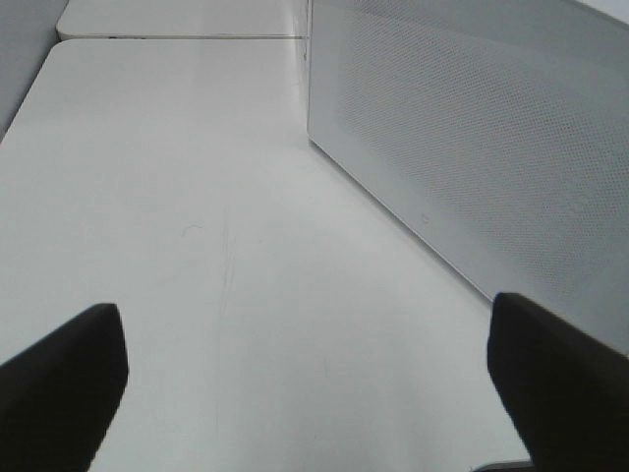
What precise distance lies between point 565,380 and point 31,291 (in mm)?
428

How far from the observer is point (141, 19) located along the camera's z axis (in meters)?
0.70

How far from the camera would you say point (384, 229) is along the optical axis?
0.46m

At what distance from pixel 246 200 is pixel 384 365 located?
0.21 metres

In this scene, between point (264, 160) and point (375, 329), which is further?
point (264, 160)

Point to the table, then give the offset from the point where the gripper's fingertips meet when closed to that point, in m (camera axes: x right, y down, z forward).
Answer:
[196,196], offset (-0.117, -0.050, 0.365)

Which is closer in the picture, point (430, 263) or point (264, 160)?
point (430, 263)

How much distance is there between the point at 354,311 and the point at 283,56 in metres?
0.39

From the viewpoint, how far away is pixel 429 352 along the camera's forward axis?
15.16 inches

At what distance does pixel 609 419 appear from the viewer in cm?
7.8

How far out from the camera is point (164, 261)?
1.426 feet

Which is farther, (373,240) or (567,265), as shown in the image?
(373,240)

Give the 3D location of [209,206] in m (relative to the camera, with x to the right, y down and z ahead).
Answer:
(-0.101, -0.007, 0.477)

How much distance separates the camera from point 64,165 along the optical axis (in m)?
0.51

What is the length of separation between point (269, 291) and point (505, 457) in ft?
0.70

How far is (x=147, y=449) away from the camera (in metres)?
0.33

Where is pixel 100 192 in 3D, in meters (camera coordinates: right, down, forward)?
(-0.211, -0.022, 0.486)

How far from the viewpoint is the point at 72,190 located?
0.49 meters
